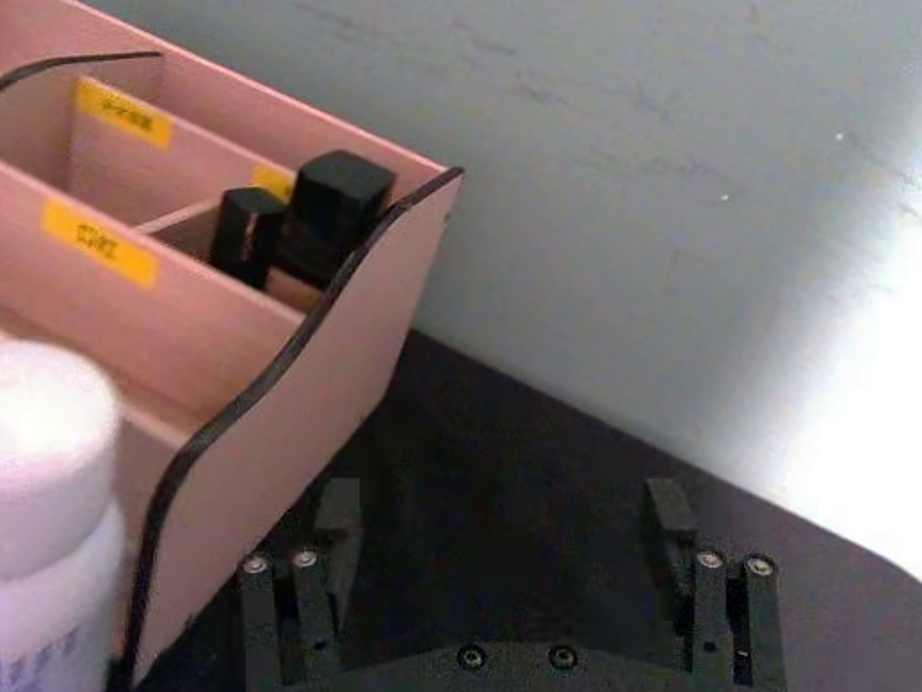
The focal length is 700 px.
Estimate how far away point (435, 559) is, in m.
0.30
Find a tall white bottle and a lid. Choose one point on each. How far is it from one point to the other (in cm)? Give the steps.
Tall white bottle: pixel (13, 518), depth ≈ 10.9 cm
Lid: pixel (13, 422), depth ≈ 11.1 cm
Difference in the image plane ≈ 1.5 cm
Depth difference = 11.1 − 10.9 = 0.2 cm
Straight-line distance = √(difference in the image plane² + depth difference²) = √(1.5² + 0.2²) = 1.5 cm
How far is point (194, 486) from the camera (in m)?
0.19
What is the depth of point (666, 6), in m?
0.36
